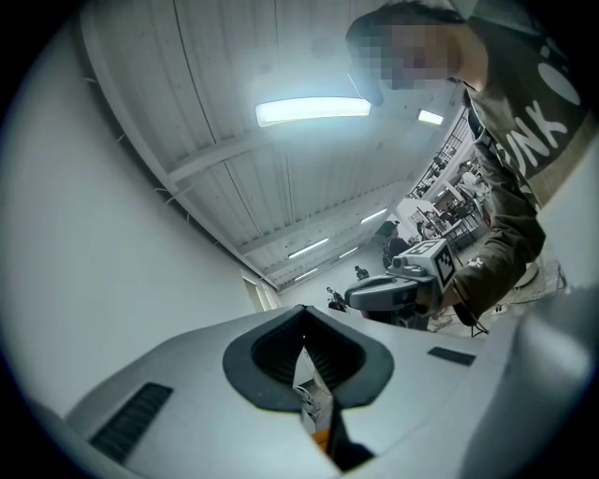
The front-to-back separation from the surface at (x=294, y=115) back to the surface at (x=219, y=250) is one hundred twenty-four centimetres.
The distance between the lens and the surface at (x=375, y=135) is one hundred eighty-seven centimetres.
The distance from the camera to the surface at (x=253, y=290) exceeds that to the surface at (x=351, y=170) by one hundred twenty-five centimetres.
